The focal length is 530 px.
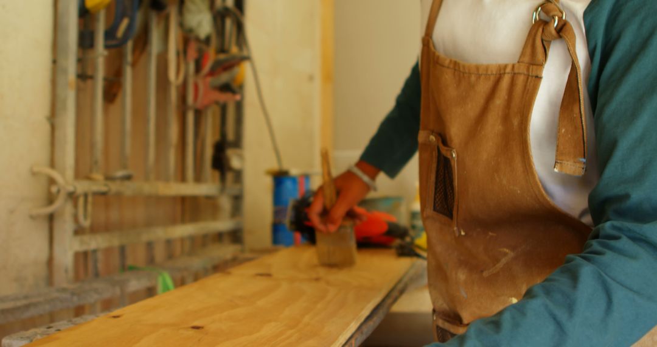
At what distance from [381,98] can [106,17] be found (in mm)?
1996

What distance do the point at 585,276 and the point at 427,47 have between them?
64 cm

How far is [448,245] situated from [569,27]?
49 cm

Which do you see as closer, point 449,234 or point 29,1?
point 449,234

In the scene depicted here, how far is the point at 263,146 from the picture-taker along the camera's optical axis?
10.0 feet

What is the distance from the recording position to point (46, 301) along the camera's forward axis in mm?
1249

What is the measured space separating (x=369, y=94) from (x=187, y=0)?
5.84ft

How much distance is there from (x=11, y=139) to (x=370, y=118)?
7.96ft

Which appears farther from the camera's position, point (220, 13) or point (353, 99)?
point (353, 99)

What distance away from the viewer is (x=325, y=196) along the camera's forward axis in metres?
1.50

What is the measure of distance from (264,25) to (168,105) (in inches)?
48.8

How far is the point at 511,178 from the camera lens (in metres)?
0.91

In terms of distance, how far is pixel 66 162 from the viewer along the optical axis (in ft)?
4.67

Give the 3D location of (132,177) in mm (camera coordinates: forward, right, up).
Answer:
(1703, -626, -13)

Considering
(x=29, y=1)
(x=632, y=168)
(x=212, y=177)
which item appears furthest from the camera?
(x=212, y=177)

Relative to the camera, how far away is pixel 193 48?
79.8 inches

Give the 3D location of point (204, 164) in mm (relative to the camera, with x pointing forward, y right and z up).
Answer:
(2246, -525, 40)

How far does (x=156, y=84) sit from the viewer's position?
2090 mm

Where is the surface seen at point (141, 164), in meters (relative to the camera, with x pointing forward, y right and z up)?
(2.01, -0.71, 0.04)

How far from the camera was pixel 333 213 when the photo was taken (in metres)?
1.47

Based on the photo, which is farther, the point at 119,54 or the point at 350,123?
the point at 350,123

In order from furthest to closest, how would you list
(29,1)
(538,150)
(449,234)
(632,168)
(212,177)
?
(212,177) → (29,1) → (449,234) → (538,150) → (632,168)

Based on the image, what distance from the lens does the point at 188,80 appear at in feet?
6.79
